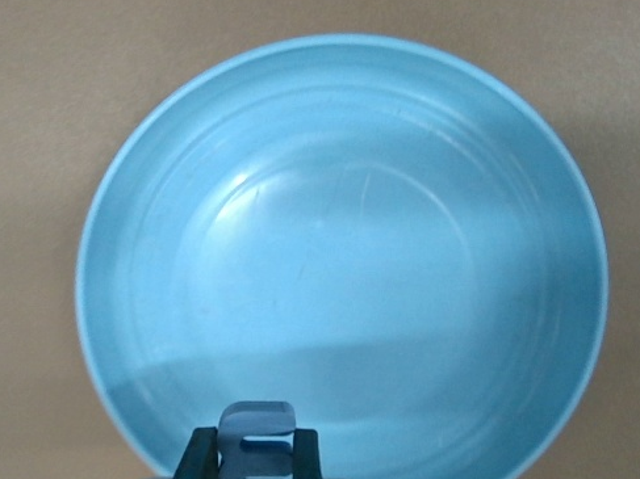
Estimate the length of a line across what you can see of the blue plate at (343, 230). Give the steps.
True size ~ 19.4 cm
Edges: (85, 224), (605, 309)
Apparent size = sqrt((605 - 85)**2 + (309 - 224)**2) = 527 px
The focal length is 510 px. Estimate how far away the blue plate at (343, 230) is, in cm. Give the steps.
Depth = focal length * true size / apparent size = 510 * 19.4 / 527 = 18.8 cm
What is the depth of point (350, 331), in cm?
21.7
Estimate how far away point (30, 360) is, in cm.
23.2
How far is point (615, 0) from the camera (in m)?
0.186
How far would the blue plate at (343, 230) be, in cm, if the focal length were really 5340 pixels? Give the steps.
Depth = focal length * true size / apparent size = 5340 * 19.4 / 527 = 196.6 cm
